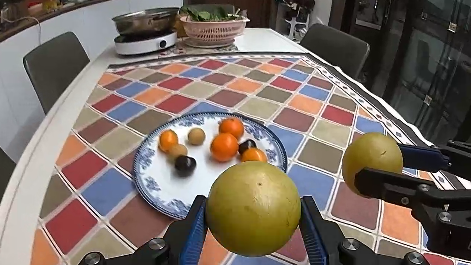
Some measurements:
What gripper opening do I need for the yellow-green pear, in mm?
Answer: 45 millimeters
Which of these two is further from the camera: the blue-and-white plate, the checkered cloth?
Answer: The checkered cloth
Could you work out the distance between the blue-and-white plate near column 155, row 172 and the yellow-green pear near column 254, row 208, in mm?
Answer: 237 millimeters
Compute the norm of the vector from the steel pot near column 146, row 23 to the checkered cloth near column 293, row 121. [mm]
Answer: 599 millimeters
